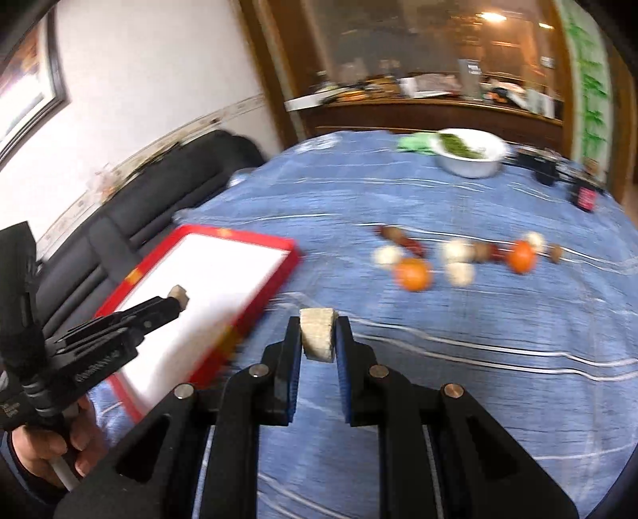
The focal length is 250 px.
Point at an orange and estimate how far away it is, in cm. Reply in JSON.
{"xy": [413, 272], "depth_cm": 20.0}
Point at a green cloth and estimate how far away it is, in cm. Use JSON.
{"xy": [417, 143], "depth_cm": 46.3}
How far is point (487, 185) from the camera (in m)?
0.306
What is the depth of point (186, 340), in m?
0.229
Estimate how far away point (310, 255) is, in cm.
28.5
